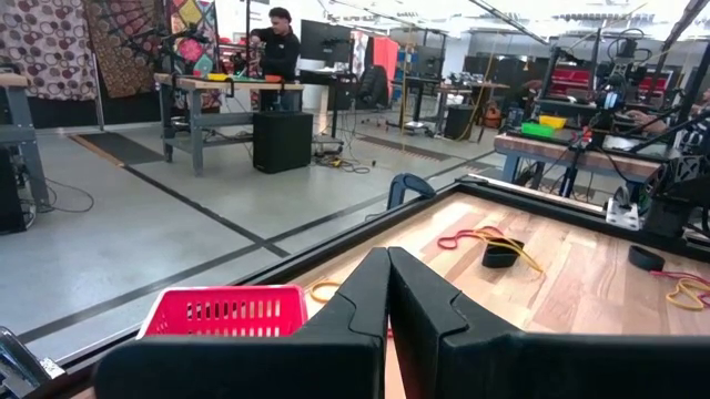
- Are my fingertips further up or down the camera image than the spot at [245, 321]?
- up
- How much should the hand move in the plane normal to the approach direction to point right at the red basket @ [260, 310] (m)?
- 0.091 metres left and 0.129 metres down
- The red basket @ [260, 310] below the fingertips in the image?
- yes
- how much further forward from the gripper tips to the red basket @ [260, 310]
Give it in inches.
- 5.9 inches
